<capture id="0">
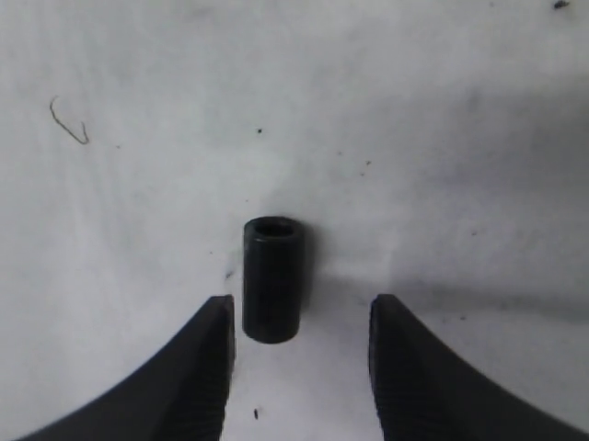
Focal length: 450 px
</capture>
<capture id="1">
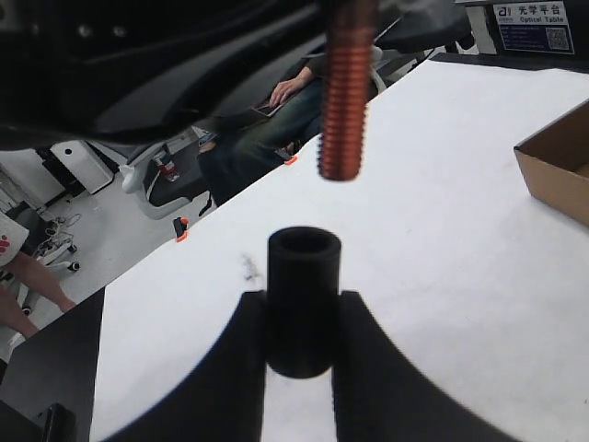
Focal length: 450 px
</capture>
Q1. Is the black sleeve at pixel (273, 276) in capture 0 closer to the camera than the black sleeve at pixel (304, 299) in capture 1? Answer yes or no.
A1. no

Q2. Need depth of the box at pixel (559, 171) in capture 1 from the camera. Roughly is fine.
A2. approx. 12 in

